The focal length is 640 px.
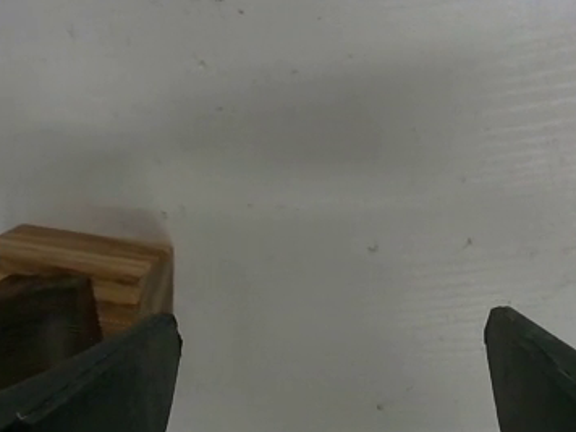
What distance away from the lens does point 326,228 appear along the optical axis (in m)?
0.22

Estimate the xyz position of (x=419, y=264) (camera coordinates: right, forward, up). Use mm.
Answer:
(45, 214, -17)

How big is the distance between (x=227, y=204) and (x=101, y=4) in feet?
0.25

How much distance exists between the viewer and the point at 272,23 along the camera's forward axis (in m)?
0.20

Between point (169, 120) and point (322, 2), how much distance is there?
2.53 inches

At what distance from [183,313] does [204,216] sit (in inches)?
1.56

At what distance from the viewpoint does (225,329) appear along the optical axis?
0.24m

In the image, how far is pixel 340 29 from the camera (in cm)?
19.8

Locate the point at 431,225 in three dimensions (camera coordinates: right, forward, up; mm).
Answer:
(48, 209, -3)

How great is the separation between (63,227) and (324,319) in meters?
0.10

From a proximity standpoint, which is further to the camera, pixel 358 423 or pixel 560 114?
pixel 358 423

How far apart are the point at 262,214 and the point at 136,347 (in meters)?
0.10

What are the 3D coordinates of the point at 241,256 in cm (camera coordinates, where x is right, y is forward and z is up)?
(-1.6, 22.9, -1.4)

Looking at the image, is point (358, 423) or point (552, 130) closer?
point (552, 130)

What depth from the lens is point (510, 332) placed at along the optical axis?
12.2cm

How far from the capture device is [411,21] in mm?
192

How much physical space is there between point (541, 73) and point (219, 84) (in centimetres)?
10.1

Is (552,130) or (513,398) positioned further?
(552,130)

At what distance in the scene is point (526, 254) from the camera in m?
0.20

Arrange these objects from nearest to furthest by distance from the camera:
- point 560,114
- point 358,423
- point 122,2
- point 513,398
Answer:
point 513,398 → point 560,114 → point 122,2 → point 358,423

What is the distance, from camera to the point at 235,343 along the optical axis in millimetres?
240

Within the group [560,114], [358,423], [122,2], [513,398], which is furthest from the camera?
[358,423]

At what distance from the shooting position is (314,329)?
0.757 feet
